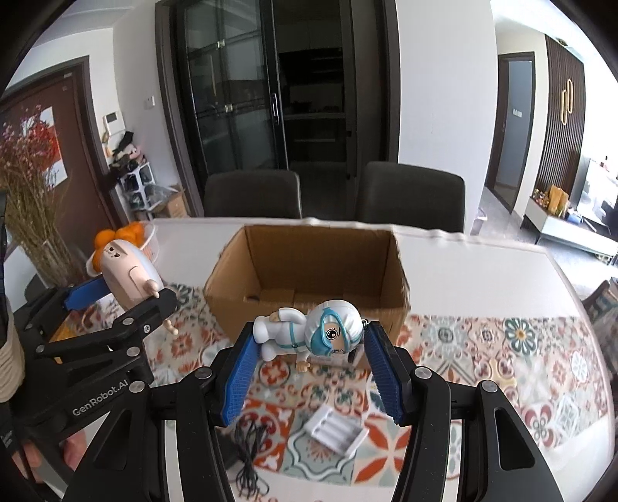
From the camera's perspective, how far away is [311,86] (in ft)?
8.493

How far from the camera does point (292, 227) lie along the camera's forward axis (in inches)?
13.84

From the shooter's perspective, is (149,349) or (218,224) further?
(218,224)

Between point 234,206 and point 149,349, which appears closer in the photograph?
point 149,349

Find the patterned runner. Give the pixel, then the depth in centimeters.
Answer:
(502, 348), 31.1 centimeters

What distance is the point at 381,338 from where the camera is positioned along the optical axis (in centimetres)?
9.6

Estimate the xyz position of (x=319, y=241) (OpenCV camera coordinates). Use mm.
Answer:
(10, -37, 359)

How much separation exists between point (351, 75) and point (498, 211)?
2.321m

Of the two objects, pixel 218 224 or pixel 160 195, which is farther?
pixel 160 195

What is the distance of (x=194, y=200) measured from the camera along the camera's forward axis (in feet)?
5.692

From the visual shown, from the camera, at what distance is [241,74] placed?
3.644 ft

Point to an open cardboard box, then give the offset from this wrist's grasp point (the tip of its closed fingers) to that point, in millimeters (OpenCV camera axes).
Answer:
(321, 267), offset (13, -35, 263)

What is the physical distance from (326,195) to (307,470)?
242.6 cm

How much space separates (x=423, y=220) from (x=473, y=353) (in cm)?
52.0

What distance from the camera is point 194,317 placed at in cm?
42.4

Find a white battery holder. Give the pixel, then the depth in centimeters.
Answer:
[336,429], 25.8 centimeters

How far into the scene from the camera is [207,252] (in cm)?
58.7

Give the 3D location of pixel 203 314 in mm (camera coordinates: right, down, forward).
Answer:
(-215, 95, 430)

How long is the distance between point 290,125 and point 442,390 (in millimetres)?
3526

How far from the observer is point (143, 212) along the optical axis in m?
1.592
